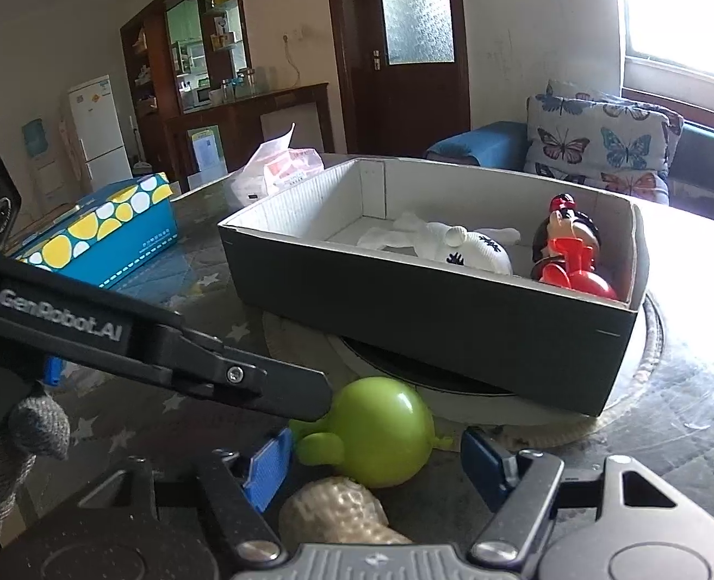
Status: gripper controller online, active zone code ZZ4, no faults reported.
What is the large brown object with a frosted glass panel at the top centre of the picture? a door
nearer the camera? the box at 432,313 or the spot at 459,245 the box
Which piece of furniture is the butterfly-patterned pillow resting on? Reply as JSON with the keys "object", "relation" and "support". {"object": "butterfly-patterned pillow", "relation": "on", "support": "blue sofa"}
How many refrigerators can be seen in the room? one
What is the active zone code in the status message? ZZ4
